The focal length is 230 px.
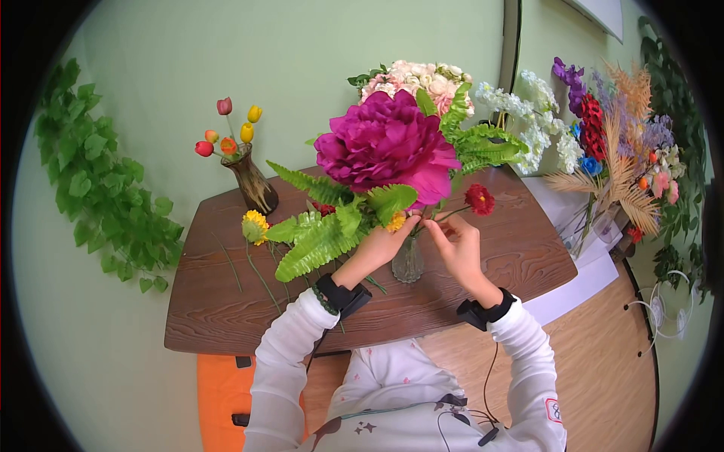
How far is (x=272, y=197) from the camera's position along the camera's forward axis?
63.7 centimetres

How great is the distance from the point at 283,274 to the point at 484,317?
316 mm

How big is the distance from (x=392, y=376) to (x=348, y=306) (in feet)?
0.987

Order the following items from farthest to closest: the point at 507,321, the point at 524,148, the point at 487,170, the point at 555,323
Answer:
the point at 555,323 → the point at 487,170 → the point at 507,321 → the point at 524,148

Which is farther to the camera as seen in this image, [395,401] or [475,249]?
[395,401]

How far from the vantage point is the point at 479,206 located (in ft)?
0.846

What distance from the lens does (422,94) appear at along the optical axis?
23.2 cm

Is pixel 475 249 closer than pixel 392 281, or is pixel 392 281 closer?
pixel 475 249

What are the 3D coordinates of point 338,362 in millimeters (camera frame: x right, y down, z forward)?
(-139, 635, 1041)

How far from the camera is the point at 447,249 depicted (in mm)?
313

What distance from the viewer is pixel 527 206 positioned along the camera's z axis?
57.0cm

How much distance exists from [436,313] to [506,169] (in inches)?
22.99

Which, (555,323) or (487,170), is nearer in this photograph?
(487,170)

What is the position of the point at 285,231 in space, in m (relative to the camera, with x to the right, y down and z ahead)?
(-0.098, -0.006, 0.271)

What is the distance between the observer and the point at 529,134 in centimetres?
56.1

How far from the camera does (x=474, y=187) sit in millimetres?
267

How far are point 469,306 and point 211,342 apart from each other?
58.3 cm

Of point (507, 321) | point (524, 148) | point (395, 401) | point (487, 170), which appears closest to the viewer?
point (524, 148)

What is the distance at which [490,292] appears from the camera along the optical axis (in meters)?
0.303

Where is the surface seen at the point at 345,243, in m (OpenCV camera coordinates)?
(-0.023, 0.007, 0.250)

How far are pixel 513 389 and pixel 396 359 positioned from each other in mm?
323

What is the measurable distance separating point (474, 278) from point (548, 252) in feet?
1.202

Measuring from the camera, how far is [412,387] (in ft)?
1.469
